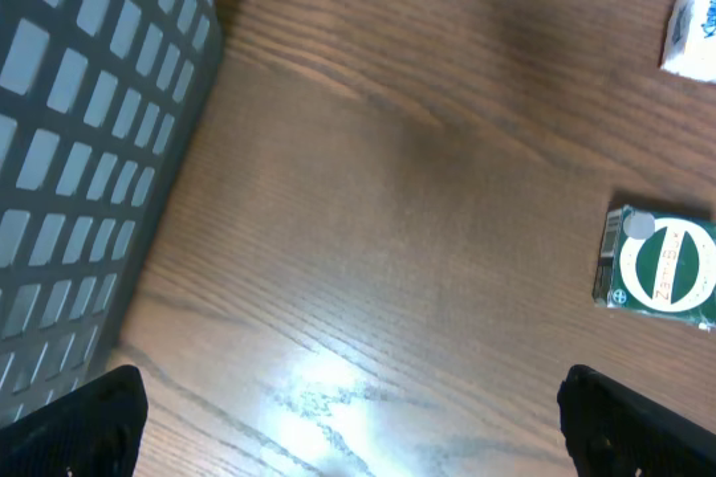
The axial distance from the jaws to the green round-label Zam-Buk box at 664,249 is 158 mm.
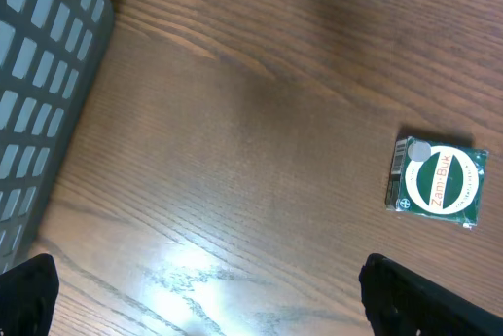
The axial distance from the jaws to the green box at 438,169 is 158 mm.
